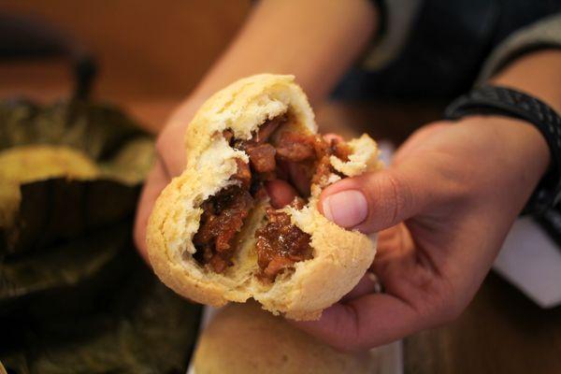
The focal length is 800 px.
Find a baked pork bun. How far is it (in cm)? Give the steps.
Pixel: (238, 210)
Edge pixels: (257, 300), (263, 74)
Apparent span = sqrt((263 - 257)^2 + (300 - 74)^2) = 226 px
True span ≈ 8.0 cm
Depth = focal length * true span / apparent span = 800 * 8.0 / 226 = 28.3 cm
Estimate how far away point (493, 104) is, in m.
0.34
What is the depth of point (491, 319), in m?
0.37
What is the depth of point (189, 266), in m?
0.28
